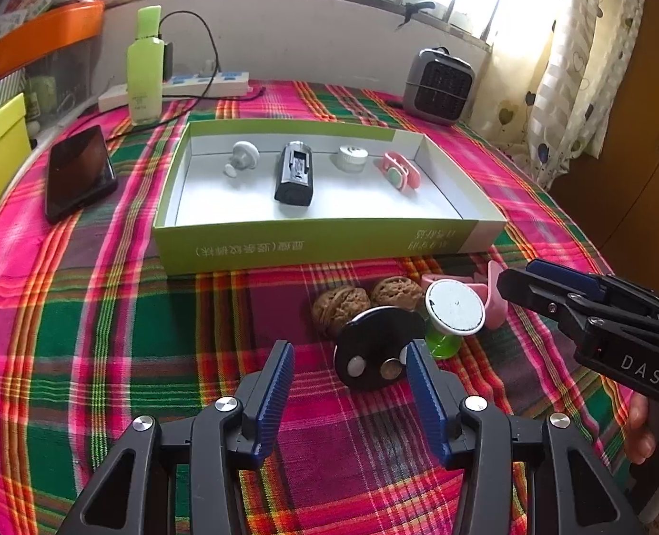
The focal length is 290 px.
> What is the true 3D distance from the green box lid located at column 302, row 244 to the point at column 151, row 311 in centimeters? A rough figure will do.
approximately 9 centimeters
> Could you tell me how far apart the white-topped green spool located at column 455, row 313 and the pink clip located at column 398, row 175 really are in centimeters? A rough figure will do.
approximately 16 centimeters
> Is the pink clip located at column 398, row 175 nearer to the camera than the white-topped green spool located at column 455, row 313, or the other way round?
the white-topped green spool
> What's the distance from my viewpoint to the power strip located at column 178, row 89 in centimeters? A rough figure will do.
approximately 34 centimeters
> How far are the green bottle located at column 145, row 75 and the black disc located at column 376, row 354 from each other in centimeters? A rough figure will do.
approximately 38 centimeters
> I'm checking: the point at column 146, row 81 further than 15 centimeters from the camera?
yep
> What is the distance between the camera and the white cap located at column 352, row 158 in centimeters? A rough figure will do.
approximately 25 centimeters
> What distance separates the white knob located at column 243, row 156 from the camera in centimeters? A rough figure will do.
approximately 22 centimeters
